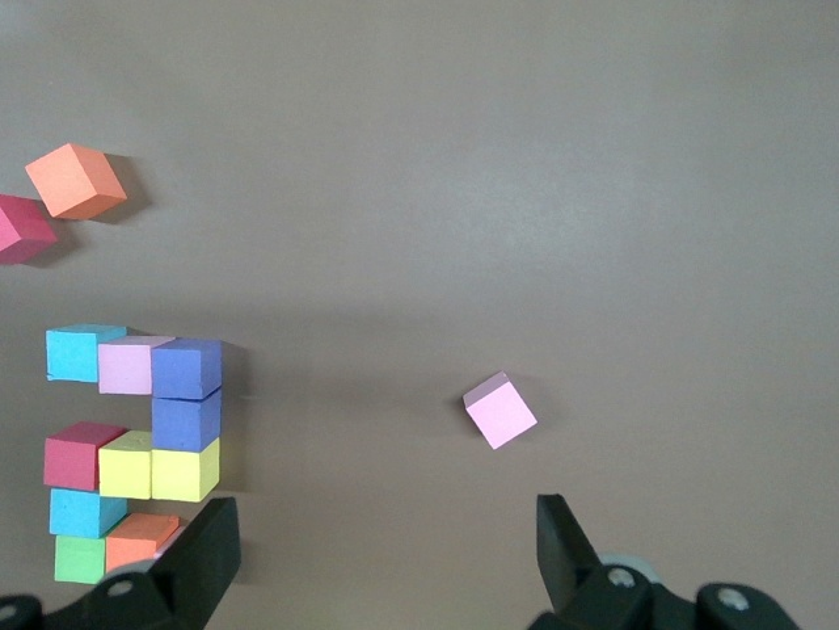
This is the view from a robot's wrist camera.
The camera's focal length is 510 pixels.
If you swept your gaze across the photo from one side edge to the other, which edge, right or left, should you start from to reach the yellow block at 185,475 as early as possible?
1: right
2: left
2
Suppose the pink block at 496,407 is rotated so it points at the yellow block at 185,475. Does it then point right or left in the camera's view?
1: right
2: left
2
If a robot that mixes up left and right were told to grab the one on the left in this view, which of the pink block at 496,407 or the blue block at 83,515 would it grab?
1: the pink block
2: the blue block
1
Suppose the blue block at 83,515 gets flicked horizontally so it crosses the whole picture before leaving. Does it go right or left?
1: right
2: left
1
